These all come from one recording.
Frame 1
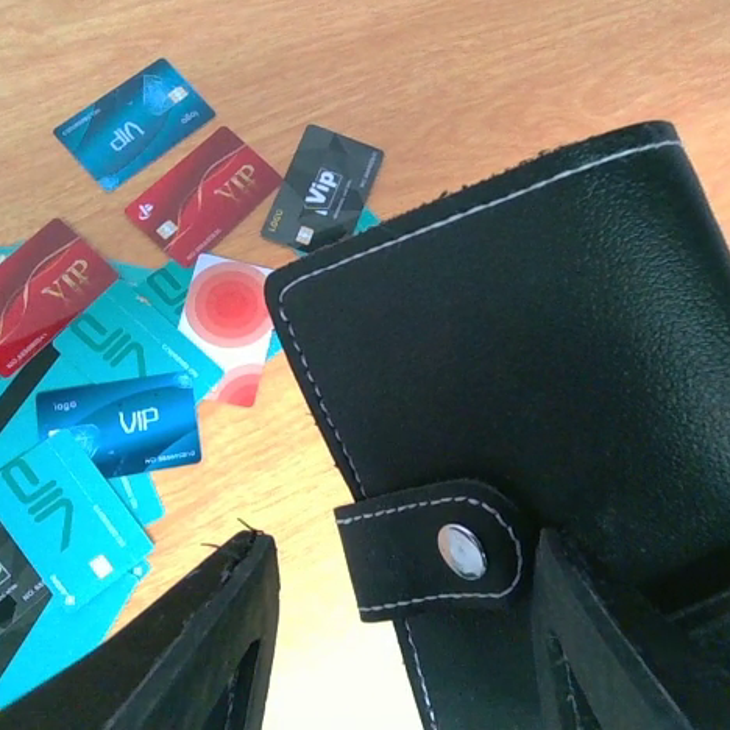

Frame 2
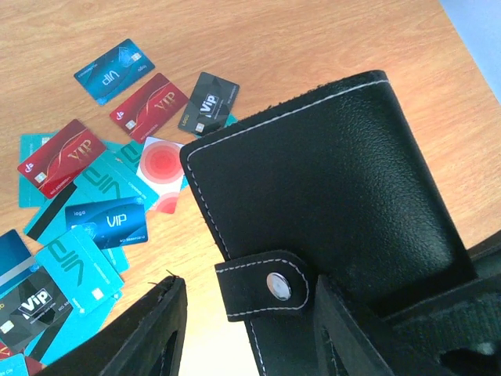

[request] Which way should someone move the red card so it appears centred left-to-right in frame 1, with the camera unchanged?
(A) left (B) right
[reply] (B)
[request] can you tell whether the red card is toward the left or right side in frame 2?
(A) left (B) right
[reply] (A)
